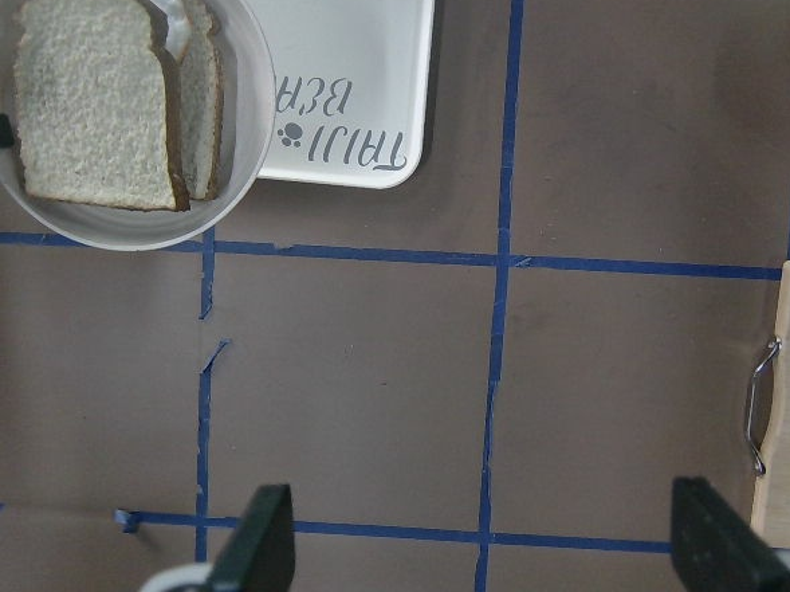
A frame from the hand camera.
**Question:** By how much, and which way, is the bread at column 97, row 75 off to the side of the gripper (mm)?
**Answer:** 214 mm to the left

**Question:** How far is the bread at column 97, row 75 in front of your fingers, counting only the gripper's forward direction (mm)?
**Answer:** 227 mm

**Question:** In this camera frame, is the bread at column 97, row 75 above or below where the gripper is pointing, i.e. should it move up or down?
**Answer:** up

